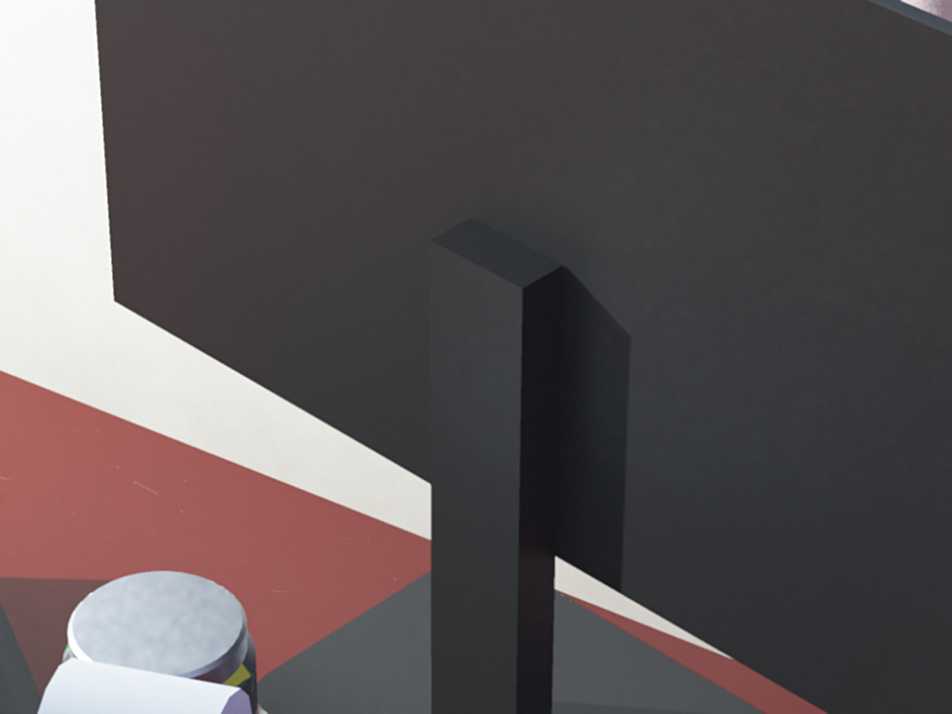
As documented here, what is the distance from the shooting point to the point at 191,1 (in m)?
1.588

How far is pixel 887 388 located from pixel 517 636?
0.893 ft

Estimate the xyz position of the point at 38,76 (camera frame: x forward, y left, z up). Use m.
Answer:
(2.043, 0.260, 0.167)

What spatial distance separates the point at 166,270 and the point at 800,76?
0.464 metres

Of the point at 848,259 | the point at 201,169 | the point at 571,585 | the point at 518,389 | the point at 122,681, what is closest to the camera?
the point at 122,681

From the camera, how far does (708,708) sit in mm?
1650

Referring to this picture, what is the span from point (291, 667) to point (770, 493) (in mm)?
328

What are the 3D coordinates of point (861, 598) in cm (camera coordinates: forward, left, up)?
(143.0, -16.0, -10.0)

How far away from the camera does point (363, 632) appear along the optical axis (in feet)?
5.569

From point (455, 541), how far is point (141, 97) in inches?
10.61

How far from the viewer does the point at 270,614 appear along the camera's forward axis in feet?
5.669

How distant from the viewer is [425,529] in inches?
80.59

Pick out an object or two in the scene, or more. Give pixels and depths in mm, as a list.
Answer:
- jar (167, 630): 1509 mm

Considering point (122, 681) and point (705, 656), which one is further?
point (705, 656)

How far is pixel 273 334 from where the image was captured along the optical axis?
5.421 feet

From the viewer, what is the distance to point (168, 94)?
1632mm

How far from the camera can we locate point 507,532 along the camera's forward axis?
5.050ft

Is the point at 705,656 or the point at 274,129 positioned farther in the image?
the point at 705,656
